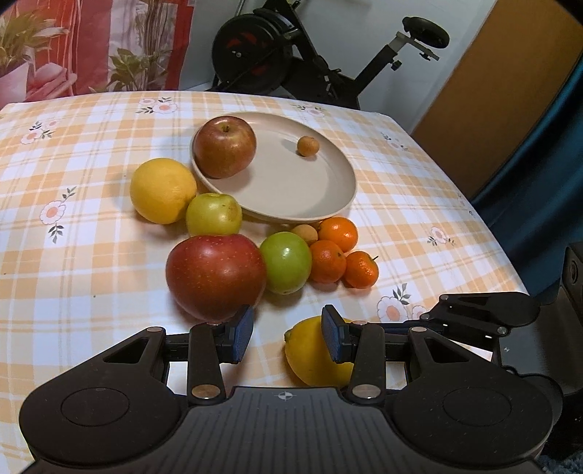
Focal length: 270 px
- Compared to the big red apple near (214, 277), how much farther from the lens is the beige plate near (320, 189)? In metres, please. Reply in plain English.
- The beige plate near (320, 189) is farther from the camera than the big red apple near (214, 277) by 0.161 meters.
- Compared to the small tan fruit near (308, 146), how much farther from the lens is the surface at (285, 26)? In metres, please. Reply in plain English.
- The surface at (285, 26) is farther from the camera than the small tan fruit near (308, 146) by 0.609 meters.
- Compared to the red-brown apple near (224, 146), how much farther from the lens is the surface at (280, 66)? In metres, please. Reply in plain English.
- The surface at (280, 66) is farther from the camera than the red-brown apple near (224, 146) by 0.870 meters.
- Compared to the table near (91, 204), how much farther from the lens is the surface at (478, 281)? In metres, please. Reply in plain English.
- The surface at (478, 281) is farther from the camera than the table near (91, 204) by 0.116 meters.
